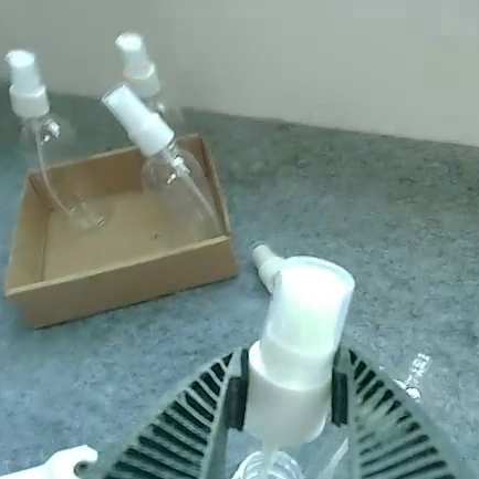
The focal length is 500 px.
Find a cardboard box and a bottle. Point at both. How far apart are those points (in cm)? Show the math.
Cardboard box: pixel (124, 273), depth: about 34.0 cm
Bottle: pixel (48, 137), depth: about 37.4 cm
Gap in the image plane: about 12.3 cm
Depth gap = 37.4 - 34.0 = 3.4 cm
Total distance = sqrt(gap in the image plane^2 + depth gap^2) = sqrt(12.3^2 + 3.4^2) = 12.8 cm
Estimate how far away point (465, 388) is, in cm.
29.7
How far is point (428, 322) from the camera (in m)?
0.332
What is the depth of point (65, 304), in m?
0.345
